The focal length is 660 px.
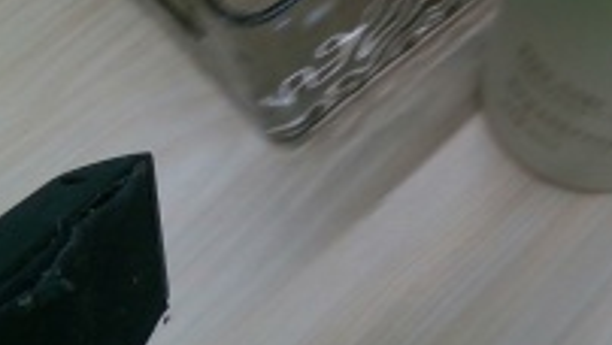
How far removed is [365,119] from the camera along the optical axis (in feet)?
0.800

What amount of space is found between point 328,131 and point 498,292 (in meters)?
0.083

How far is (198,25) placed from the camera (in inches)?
8.18

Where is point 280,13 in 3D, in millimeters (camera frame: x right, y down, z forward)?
(-6, -41, 172)

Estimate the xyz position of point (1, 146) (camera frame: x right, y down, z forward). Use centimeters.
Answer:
(-10.6, -1.0, 25.6)

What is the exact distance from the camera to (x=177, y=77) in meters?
0.260

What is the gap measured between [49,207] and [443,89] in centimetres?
18.6

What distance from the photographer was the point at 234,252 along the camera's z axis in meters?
0.230

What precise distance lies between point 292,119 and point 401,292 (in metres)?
0.069

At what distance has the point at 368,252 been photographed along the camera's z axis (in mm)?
224

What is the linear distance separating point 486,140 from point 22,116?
0.169 metres

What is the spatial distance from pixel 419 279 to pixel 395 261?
1.0cm

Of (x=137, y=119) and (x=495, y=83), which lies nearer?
(x=495, y=83)

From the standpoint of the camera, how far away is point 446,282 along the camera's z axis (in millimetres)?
217

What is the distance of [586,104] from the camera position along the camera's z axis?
0.177m

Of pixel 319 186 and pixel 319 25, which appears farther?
pixel 319 186

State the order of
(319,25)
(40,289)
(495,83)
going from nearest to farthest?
1. (40,289)
2. (319,25)
3. (495,83)

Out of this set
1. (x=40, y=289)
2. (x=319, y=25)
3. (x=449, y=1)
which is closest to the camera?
(x=40, y=289)

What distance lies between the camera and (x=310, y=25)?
187mm

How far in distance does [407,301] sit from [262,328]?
0.155ft

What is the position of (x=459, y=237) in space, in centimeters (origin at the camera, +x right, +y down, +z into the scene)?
(5.3, 2.2, 22.2)

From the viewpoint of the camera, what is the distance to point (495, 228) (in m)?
0.222

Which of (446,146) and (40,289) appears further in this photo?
(446,146)
